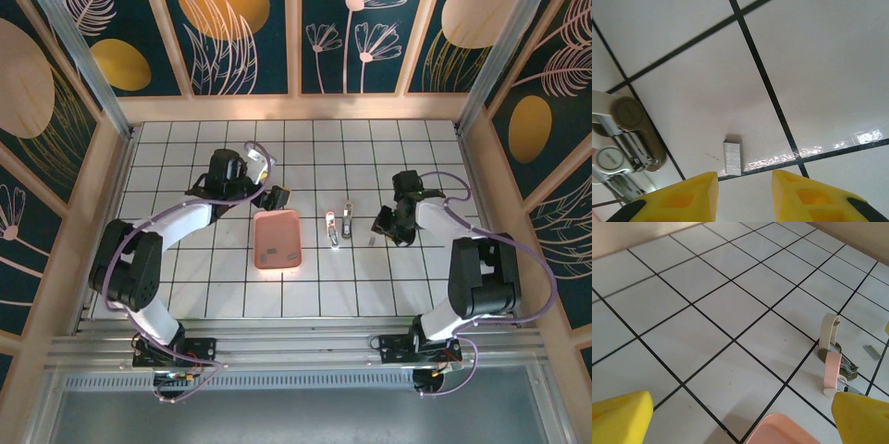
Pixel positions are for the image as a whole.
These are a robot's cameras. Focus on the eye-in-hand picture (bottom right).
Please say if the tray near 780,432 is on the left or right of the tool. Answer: Right.
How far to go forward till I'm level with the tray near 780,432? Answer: Approx. 7.4 centimeters.
